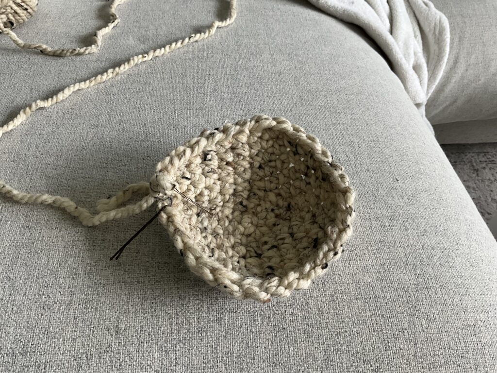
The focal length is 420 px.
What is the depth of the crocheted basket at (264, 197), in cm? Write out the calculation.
Edge pixels: (149, 185), (350, 185)
Physical size ≈ 12.8 cm
Apparent size = 350 - 149 = 201 px
Distance from the camera = focal length * physical size / apparent size = 420 * 12.8 / 201 = 26.7 cm
